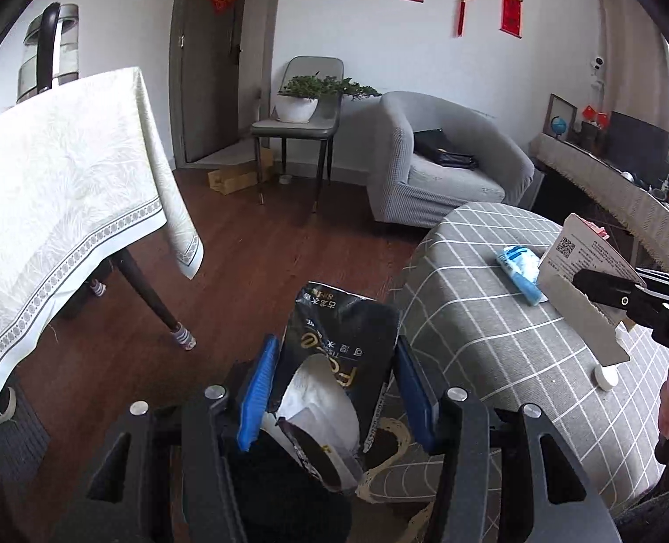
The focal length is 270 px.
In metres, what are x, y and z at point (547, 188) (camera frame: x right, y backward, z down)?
(1.266, -1.190, -0.497)

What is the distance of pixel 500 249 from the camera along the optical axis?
0.279 meters

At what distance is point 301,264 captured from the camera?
1.046 m

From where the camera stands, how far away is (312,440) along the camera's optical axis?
0.275 feet

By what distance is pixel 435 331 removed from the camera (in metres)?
0.200

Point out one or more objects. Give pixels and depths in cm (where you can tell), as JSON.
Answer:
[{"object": "small white cap", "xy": [606, 377]}, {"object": "black printed bag", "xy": [337, 333], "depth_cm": 11.8}]

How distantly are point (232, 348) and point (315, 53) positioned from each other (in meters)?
1.607

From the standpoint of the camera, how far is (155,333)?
28.35 inches

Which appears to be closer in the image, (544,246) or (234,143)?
(544,246)

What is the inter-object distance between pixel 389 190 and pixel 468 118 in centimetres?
74.8

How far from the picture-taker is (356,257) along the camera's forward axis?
111.0 cm

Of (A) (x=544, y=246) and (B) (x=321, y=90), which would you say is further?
(B) (x=321, y=90)

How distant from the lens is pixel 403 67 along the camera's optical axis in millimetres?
1199

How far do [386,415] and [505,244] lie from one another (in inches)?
10.03

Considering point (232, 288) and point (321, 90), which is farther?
point (321, 90)

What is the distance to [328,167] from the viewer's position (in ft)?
5.275

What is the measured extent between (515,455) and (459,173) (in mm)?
1230

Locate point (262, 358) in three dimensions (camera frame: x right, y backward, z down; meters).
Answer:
(-0.026, -0.092, 0.032)
